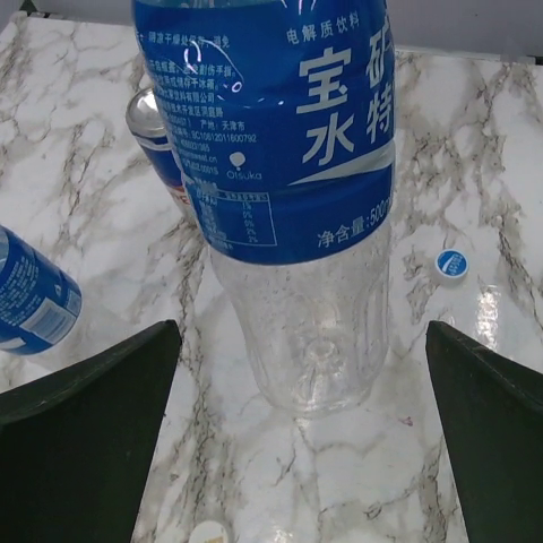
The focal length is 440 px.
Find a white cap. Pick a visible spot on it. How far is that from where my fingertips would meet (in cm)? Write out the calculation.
Where the fingertips would meet: pixel (300, 332), depth ≈ 14.9 cm
White cap: pixel (450, 263), depth ≈ 38.0 cm
Forward = object depth - fingertip depth = 38.0 - 14.9 = 23.1 cm
Right of the fingertips ≈ 11.9 cm
Down from the fingertips ≈ -3.1 cm
Total distance = √(forward² + right² + down²) = √(23.1² + 11.9² + (-3.1)²) = 26.2 cm
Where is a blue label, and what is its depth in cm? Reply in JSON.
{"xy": [26, 311], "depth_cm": 25.2}
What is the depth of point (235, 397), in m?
0.358
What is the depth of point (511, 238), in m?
0.403
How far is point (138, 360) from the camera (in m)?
0.119
